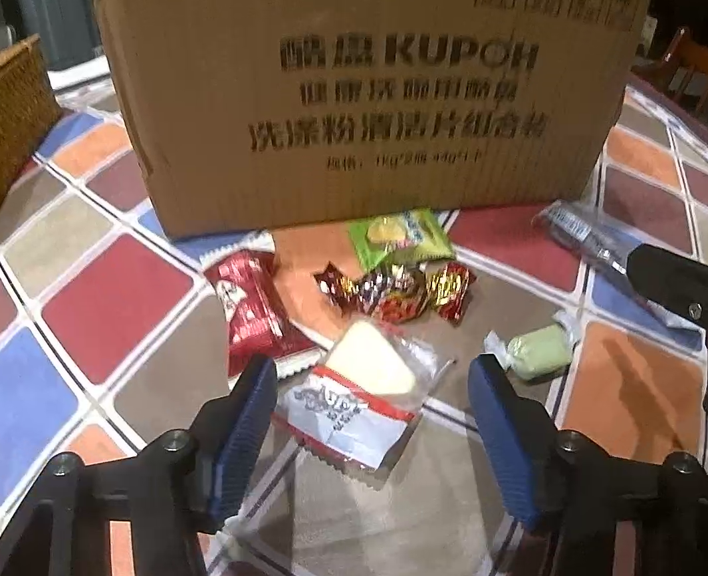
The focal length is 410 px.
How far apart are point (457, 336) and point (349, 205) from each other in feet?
0.262

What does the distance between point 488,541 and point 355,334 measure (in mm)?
87

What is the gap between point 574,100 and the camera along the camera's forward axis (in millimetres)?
155

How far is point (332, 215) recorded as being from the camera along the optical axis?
7.67 inches

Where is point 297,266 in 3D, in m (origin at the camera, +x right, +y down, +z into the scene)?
(-0.025, -0.010, 0.183)

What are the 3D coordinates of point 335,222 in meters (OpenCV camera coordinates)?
(-0.009, -0.032, 0.200)

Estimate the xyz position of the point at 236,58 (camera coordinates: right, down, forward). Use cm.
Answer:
(-4.3, -8.1, 12.6)

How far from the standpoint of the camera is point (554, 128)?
16.8 cm

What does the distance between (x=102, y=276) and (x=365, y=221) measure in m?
0.137

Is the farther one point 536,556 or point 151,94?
point 151,94

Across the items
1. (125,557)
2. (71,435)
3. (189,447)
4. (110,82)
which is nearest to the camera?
(189,447)

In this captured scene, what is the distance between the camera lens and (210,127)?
146 millimetres

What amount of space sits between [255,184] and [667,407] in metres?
0.205

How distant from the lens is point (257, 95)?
0.139 m

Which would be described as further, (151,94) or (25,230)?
(25,230)

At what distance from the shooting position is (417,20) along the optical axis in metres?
0.123

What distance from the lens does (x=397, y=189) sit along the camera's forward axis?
0.188m

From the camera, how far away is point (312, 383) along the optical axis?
5.33 inches

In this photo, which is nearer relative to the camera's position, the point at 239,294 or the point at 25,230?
the point at 239,294

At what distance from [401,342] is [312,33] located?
0.116 m

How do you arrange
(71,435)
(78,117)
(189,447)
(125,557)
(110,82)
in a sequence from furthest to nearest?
(110,82)
(78,117)
(71,435)
(125,557)
(189,447)

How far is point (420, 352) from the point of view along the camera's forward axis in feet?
0.480

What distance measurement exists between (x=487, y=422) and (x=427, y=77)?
0.125 metres
